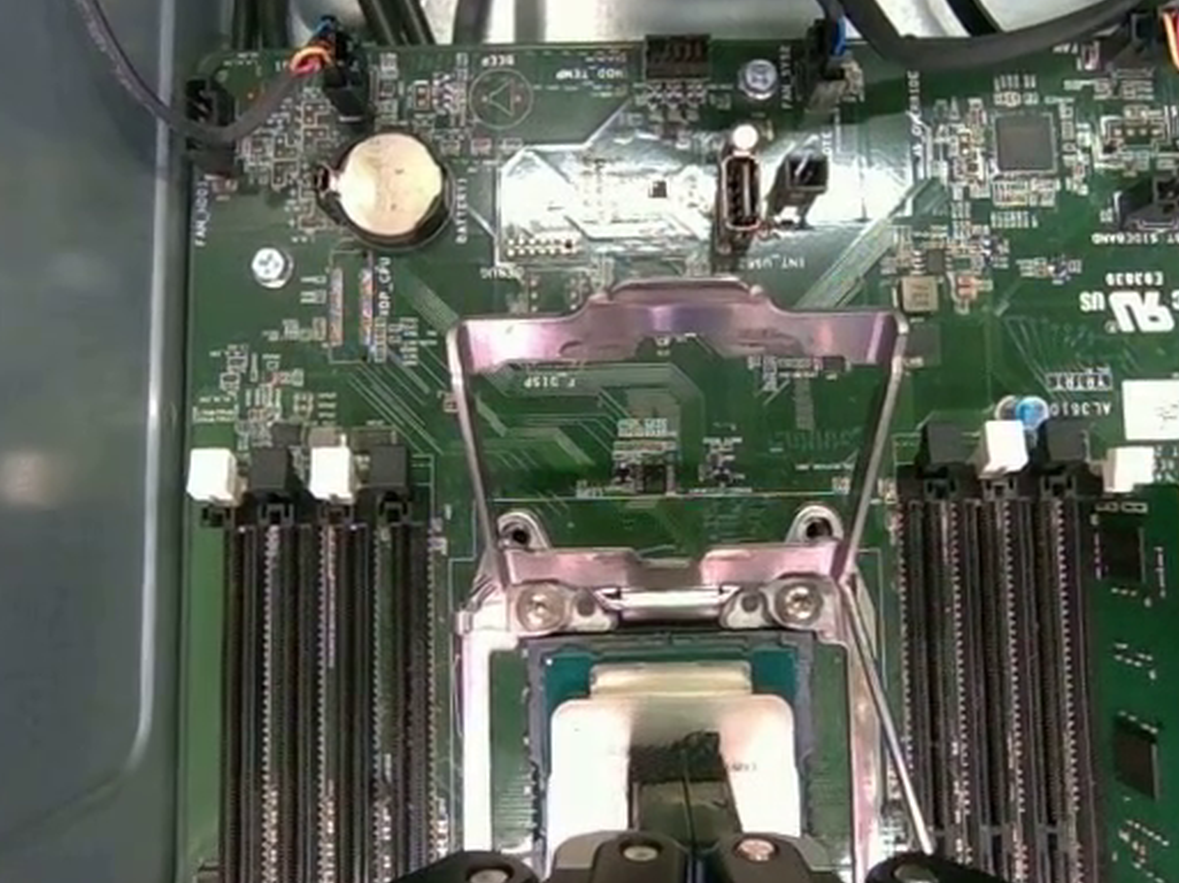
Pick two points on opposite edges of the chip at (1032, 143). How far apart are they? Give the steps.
Actual size ≈ 1.1 cm
Edges: (996, 143), (1053, 143)
Size in pixels = 1053 - 996 = 57 px
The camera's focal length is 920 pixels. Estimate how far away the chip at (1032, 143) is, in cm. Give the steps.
Distance = focal length * actual size / size in pixels = 920 * 1.1 / 57 = 17.8 cm
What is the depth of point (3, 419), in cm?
12.6
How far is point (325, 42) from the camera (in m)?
0.160
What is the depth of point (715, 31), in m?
0.193
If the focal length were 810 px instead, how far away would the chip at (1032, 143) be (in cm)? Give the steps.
Distance = focal length * actual size / size in pixels = 810 * 1.1 / 57 = 15.6 cm
